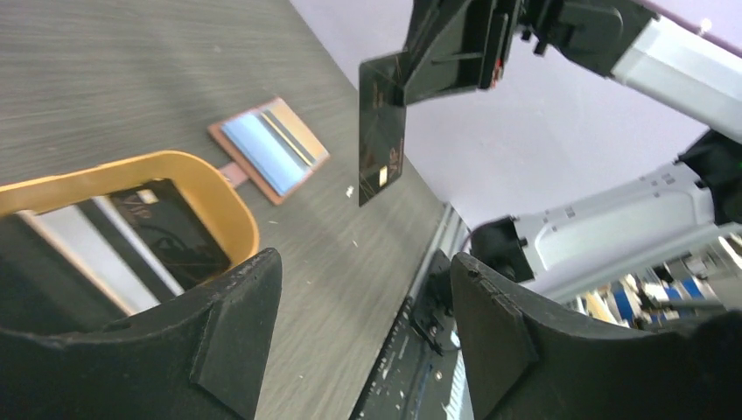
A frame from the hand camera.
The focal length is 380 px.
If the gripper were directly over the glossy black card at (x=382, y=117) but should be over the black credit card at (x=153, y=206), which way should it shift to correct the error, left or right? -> left
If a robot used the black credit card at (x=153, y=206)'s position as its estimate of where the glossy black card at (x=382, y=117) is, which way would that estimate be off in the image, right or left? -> left
